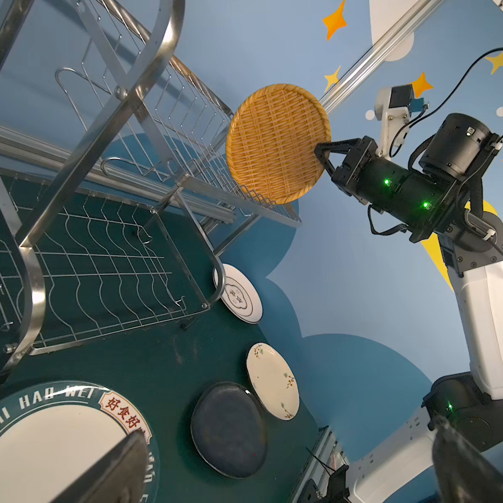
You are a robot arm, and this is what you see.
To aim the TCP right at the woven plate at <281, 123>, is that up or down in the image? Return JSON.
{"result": "up"}
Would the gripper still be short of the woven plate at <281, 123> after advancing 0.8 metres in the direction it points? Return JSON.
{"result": false}
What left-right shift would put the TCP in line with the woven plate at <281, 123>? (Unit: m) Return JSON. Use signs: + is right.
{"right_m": -0.008}
